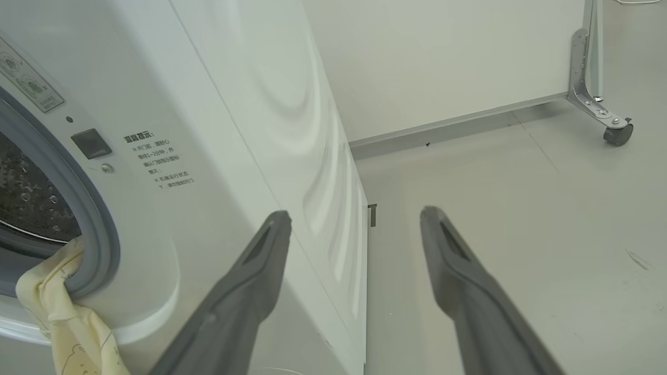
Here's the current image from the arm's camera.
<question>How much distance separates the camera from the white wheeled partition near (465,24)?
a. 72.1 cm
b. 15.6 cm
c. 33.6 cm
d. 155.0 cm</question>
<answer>a</answer>
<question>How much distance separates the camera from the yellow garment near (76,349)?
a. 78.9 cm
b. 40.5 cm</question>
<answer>b</answer>
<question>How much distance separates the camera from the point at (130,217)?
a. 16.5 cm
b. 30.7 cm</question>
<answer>b</answer>
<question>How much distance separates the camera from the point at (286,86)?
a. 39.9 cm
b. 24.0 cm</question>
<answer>a</answer>
